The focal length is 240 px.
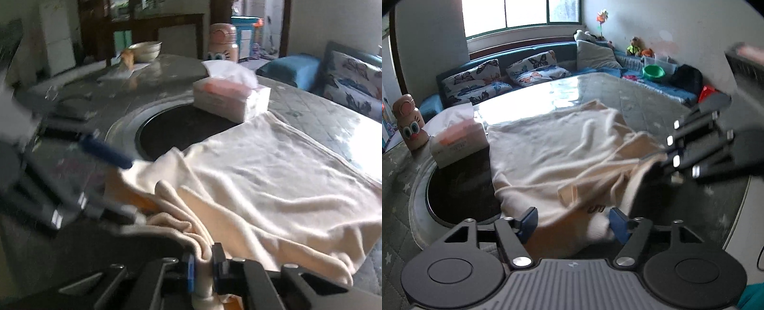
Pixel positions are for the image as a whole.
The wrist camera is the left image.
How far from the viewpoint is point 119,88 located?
1.963ft

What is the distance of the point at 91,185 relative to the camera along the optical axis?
0.988 feet

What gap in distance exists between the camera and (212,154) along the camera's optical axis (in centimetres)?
34.4

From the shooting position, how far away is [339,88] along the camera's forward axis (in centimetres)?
133.6

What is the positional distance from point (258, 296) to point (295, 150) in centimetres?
32.5

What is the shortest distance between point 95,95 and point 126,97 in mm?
106

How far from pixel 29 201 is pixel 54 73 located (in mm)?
4397

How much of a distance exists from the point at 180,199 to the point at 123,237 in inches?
3.22

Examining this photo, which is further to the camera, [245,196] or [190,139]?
[190,139]

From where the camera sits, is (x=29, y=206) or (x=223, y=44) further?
(x=223, y=44)

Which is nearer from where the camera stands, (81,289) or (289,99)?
(81,289)

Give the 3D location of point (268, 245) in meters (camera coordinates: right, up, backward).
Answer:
(0.063, -0.072, -0.178)

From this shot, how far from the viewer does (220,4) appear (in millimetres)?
2143

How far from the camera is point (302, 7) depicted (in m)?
1.579

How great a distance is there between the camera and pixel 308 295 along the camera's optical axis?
0.184 feet

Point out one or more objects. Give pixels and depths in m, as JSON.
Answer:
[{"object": "bowl", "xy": [145, 49], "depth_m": 0.794}, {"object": "garment", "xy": [283, 174], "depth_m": 0.299}, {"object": "tissue box", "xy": [231, 99], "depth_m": 0.403}]

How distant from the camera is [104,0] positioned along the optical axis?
3372 mm

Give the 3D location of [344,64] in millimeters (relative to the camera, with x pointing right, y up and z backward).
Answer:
(1074, 700, -1389)
